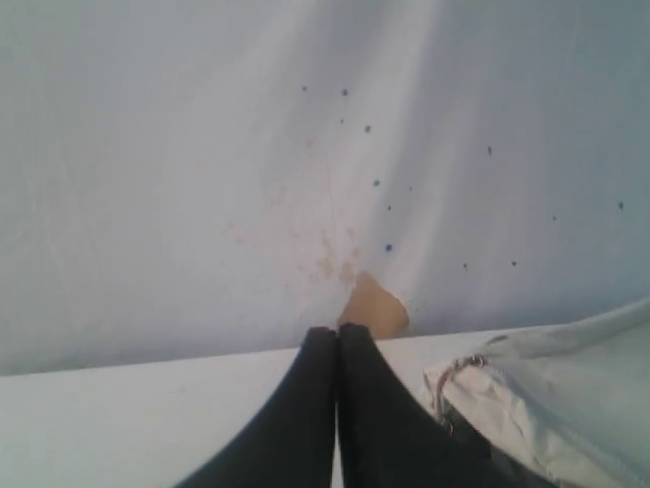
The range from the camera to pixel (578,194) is 29in.
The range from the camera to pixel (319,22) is 27in.
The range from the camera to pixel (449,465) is 3in.
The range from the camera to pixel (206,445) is 23in.
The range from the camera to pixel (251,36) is 27in.
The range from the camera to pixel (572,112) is 27in.
